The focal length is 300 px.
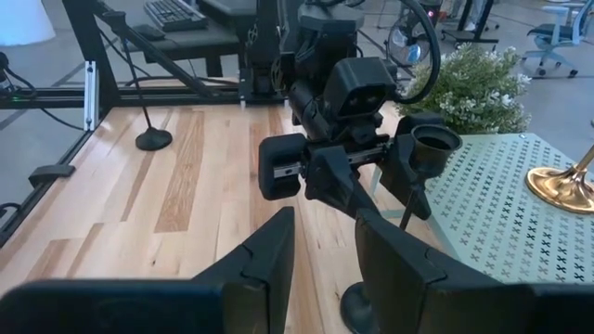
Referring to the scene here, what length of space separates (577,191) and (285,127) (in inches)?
18.85

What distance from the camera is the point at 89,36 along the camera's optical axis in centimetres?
59.8

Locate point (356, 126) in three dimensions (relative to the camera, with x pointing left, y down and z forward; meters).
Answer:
(-0.053, -0.038, 0.269)

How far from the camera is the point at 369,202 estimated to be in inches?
8.76

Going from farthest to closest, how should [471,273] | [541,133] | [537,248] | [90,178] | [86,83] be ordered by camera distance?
[541,133] → [86,83] → [90,178] → [537,248] → [471,273]

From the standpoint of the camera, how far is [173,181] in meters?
0.493

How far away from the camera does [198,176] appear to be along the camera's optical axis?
0.505m

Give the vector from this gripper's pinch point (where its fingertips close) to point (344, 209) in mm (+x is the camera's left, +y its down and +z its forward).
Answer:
(-25, 12, 119)

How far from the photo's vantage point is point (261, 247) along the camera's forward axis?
73 millimetres

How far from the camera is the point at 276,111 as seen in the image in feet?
2.306

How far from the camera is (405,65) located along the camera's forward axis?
10.760ft

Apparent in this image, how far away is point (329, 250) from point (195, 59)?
799 millimetres

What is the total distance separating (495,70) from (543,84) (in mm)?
3450

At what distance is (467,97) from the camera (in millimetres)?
419

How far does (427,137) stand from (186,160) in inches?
16.53

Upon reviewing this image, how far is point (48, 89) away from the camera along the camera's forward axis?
67.5 cm

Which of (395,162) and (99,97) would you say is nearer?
(395,162)

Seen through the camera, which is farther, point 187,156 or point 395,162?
point 187,156

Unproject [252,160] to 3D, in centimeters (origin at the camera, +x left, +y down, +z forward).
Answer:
(8.1, -1.5, 54.9)

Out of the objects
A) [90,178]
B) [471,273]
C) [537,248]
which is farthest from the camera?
[90,178]

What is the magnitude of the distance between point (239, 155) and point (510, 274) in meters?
0.441

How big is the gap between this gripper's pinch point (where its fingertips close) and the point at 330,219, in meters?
0.341

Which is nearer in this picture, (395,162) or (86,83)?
(395,162)

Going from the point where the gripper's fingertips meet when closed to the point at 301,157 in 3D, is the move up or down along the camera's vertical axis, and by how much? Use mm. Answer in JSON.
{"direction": "up", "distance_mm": 29}

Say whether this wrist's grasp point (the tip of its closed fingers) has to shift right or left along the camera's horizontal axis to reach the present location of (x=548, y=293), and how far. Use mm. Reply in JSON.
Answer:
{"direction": "right", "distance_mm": 18}

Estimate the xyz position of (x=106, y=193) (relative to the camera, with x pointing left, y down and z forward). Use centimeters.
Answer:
(29.6, 3.8, 46.3)

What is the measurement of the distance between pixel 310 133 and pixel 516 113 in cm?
33.0
